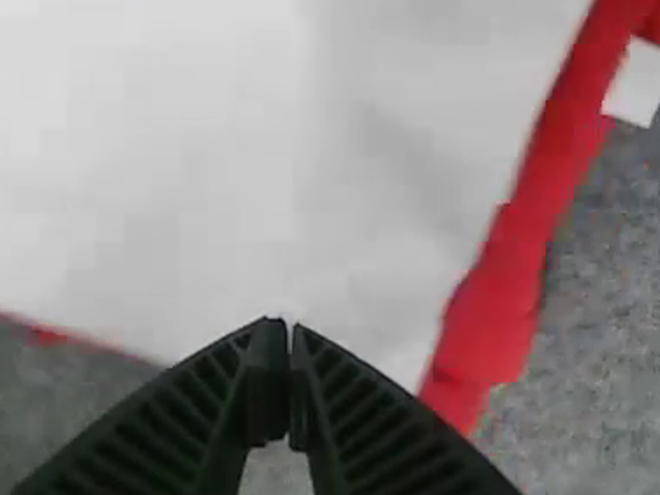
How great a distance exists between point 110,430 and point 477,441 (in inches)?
5.35

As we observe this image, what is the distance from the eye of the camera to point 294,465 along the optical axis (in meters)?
0.221

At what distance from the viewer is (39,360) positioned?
0.208 m

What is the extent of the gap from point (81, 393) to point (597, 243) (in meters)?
0.137

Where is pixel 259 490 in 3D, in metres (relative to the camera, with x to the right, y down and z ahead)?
(-0.020, 0.068, 0.225)

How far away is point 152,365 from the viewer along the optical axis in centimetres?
20.7

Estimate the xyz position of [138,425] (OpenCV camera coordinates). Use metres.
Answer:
(-0.025, 0.023, 0.103)

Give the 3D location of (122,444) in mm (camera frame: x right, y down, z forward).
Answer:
(-26, 24, 100)

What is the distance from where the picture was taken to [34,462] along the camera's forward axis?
0.224m

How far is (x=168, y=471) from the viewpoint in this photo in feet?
0.318

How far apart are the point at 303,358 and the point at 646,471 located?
0.454 ft

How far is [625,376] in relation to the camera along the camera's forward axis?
0.204 m

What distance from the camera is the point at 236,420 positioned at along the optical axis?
0.372 ft

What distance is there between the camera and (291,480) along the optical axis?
223mm

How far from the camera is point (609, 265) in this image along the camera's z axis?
0.615ft
